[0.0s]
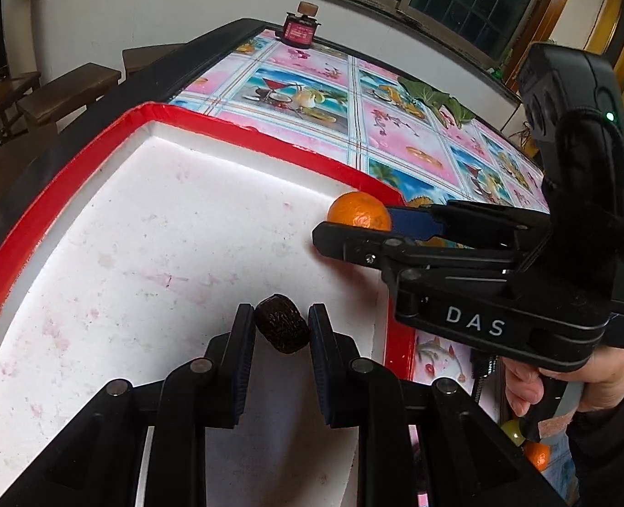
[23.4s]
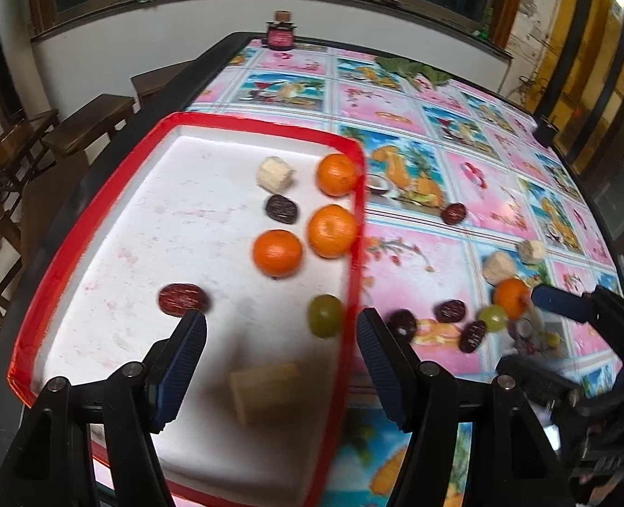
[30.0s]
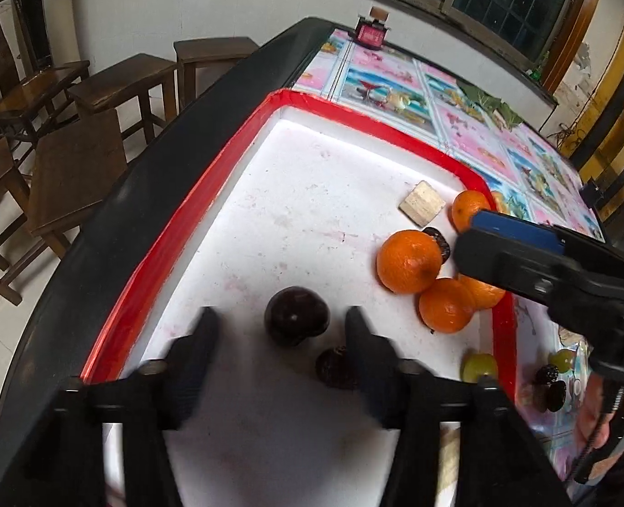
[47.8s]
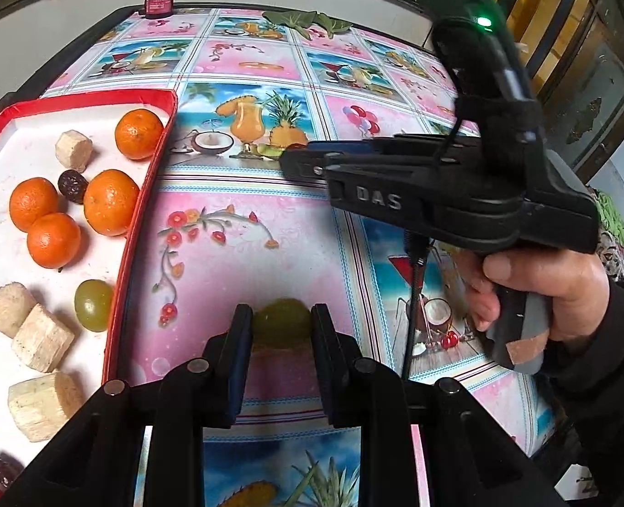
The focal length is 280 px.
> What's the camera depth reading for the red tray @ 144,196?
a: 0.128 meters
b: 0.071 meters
a
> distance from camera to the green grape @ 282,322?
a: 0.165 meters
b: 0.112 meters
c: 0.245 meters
b
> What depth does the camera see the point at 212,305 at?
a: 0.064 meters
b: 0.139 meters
b
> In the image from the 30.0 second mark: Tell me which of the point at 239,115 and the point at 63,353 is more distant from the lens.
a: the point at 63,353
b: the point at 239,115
b
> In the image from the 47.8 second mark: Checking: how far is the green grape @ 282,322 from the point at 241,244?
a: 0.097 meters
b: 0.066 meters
b
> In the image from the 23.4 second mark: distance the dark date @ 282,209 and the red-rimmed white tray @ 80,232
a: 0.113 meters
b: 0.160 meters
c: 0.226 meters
b
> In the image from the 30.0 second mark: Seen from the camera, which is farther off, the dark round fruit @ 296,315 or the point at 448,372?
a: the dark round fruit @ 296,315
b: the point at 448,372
b
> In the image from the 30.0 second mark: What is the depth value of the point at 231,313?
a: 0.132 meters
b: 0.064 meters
a
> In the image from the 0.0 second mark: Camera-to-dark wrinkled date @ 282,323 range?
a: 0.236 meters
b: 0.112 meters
b
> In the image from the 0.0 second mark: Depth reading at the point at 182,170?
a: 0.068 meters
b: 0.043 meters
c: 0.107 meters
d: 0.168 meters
d
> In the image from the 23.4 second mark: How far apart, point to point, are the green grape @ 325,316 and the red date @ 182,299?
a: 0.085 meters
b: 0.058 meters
a
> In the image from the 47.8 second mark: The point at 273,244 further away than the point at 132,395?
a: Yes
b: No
a
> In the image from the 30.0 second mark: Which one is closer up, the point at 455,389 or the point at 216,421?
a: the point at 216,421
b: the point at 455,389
b
